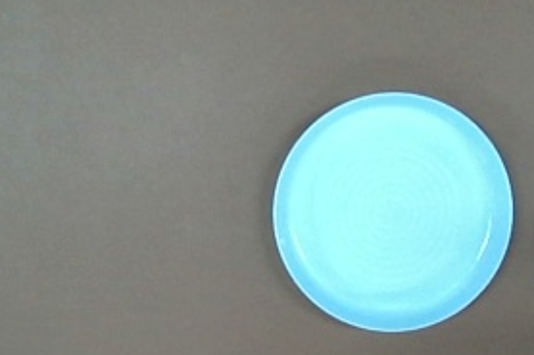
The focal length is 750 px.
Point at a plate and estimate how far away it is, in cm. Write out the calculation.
Location: (394, 212)
Edges: (284, 266), (501, 158)
Span in the image = √((501 − 284)² + (266 − 158)²) = 242 px
Physical span ≈ 18.8 cm
Distance from the camera = focal length × physical span ÷ span in the image = 750 × 18.8 ÷ 242 = 58.3 cm
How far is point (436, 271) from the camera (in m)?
0.597
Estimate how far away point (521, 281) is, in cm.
60.7
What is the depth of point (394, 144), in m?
0.584
